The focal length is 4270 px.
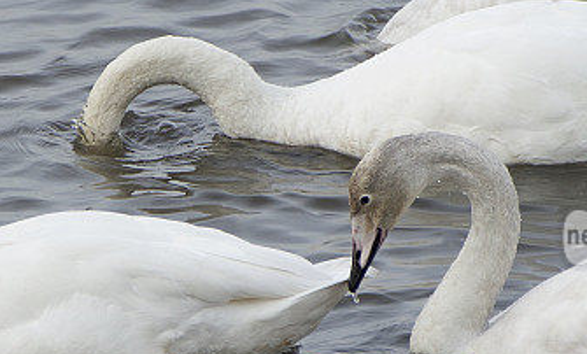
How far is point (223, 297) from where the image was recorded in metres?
15.9

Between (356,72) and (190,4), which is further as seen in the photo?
(190,4)

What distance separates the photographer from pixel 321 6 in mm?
25973

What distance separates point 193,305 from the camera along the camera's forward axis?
628 inches

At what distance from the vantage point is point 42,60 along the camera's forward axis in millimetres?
24311

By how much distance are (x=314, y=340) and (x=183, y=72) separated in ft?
18.5

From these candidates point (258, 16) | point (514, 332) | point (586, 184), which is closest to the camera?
point (514, 332)

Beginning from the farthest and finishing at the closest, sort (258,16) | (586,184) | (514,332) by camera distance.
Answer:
1. (258,16)
2. (586,184)
3. (514,332)

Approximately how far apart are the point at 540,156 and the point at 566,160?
0.18m

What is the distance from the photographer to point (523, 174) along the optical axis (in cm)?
2042

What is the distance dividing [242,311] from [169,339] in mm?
298

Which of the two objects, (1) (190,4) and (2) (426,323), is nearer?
(2) (426,323)

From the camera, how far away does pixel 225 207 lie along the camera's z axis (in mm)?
20154

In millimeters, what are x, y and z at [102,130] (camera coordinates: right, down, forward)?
(-990, -241, 22137)

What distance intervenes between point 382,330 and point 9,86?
22.0ft

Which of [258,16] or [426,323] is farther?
[258,16]

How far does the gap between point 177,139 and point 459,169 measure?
6.26 m

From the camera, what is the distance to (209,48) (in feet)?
73.5

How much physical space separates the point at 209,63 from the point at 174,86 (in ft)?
7.88

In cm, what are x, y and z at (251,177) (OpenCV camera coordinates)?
(-21, 0, 2117)

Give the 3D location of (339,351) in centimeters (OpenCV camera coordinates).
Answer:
(18, 69, 1679)

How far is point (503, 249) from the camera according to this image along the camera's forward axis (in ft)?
54.8

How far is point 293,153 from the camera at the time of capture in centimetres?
2196
